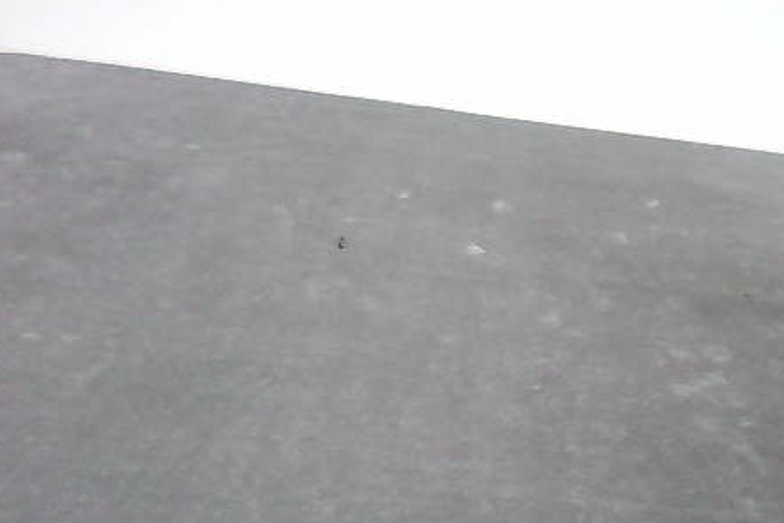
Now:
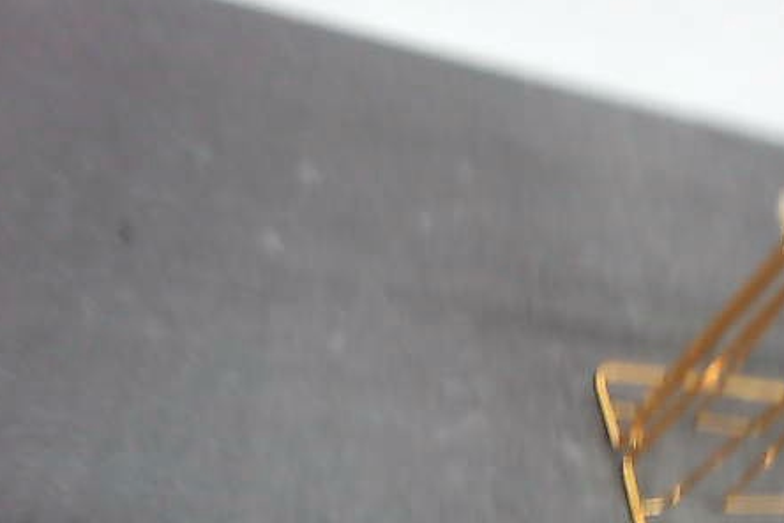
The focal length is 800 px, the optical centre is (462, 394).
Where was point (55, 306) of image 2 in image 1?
[280, 288]
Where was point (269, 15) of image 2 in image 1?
[451, 117]
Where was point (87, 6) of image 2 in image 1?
[298, 114]
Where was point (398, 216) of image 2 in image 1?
[594, 234]
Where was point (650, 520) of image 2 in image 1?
out of view
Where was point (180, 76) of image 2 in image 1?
[380, 151]
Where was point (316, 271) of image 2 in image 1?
[521, 269]
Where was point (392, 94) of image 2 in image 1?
[571, 159]
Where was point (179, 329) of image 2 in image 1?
[395, 306]
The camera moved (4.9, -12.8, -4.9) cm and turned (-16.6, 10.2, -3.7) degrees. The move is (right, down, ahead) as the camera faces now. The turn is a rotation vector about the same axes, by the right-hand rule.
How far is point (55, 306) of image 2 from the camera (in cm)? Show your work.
Same point in image 1: (280, 288)
Lens distortion: small
Without the rotation = (280, 288) rotated by (16.6, -10.2, 3.7) degrees = (113, 1)
Shift in y = 1 − 306 = -305 px
Pixels from centre = 1 − 394 = -393 px
Depth = (focal length × move down − pixels from centre × move ahead) ÷ shift = (800 × (-12.8) − (-393) × (-4.9)) ÷ (-305) = (-10240 − 1925.7) ÷ (-305) = -12165.7 ÷ (-305) = 39.9 cm
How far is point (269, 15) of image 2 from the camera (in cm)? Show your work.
Same point in image 1: (451, 117)
Lens distortion: small
Without the rotation = (451, 117) rotated by (16.6, -10.2, 3.7) degrees = (322, -195)
Shift in y = -195 − 15 = -210 px
Pixels from centre = -195 − 394 = -589 px
Depth = (focal length × move down − pixels from centre × move ahead) ÷ shift = (800 × (-12.8) − (-589) × (-4.9)) ÷ (-210) = (-10240 − 2886.1) ÷ (-210) = -13126.1 ÷ (-210) = 62.5 cm
